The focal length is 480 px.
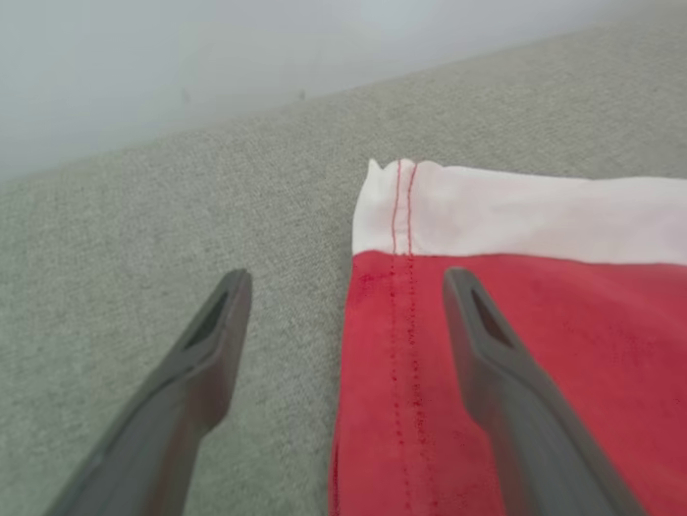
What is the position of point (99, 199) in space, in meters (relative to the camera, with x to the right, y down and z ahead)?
(-0.093, -0.022, 0.182)

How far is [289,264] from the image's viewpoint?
0.16 meters

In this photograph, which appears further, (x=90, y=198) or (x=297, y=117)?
(x=297, y=117)

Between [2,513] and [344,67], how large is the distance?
399mm

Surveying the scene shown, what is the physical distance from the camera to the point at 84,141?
14.59 inches

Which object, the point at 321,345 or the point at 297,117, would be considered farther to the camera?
the point at 297,117

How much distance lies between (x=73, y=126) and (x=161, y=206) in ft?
0.79

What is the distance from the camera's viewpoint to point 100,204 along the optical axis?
0.589ft

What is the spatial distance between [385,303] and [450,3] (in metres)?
0.38

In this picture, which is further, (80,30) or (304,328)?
(80,30)

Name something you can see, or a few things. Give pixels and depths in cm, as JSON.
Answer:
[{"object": "garment", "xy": [646, 367], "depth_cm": 12.3}]

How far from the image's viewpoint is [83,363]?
0.13m

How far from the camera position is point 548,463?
6.3 cm

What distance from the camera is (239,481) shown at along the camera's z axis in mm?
113

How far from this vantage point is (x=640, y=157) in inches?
8.43

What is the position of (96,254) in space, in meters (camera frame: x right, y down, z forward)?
(-0.084, -0.001, 0.161)

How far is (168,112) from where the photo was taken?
385 mm

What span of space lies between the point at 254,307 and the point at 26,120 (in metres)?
0.30
